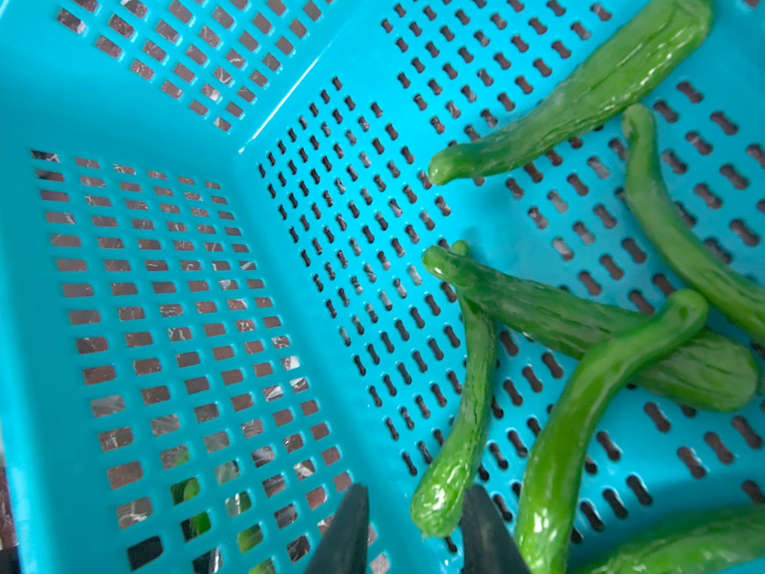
Input: How would you describe where the teal basket at <121, 94> is, relative to the fingers, on all three gripper axes (cm)?
Output: 14.0 cm to the left, 8.0 cm up and 13.8 cm forward
Input: Let me know the depth of the loose pepper at <460, 422>. (in cm)
Output: 14.0 cm
Input: Is the loose pepper at <460, 422> left or right of the gripper, and by how much (cm)?
Output: 1.7 cm to the right
